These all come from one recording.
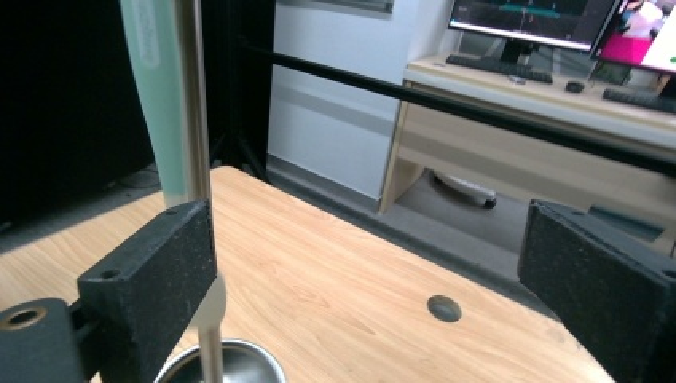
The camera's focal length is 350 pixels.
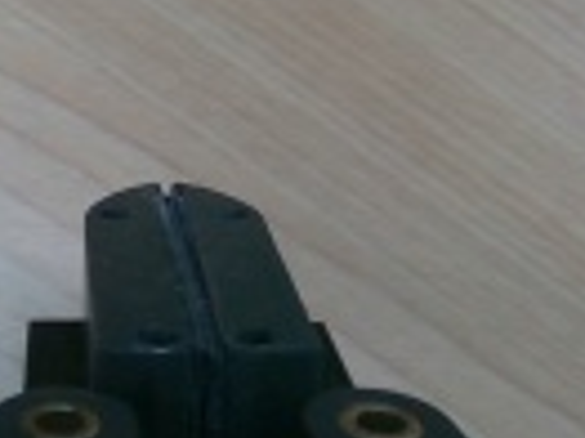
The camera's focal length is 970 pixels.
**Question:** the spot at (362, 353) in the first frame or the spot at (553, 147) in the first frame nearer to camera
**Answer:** the spot at (362, 353) in the first frame

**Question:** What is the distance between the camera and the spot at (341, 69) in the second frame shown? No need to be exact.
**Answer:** roughly 15 cm

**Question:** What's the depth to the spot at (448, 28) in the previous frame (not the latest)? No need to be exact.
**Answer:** roughly 160 cm

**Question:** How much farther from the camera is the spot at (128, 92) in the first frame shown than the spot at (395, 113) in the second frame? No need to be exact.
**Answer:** 129 cm

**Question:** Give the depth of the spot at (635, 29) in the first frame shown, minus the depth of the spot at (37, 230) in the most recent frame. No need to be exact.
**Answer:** 113 cm

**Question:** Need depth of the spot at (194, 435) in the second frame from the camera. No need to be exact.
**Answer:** roughly 8 cm

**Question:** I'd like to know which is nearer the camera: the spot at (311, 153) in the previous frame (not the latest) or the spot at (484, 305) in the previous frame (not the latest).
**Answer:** the spot at (484, 305) in the previous frame (not the latest)

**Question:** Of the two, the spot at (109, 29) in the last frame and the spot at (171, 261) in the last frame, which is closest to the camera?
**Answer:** the spot at (171, 261) in the last frame

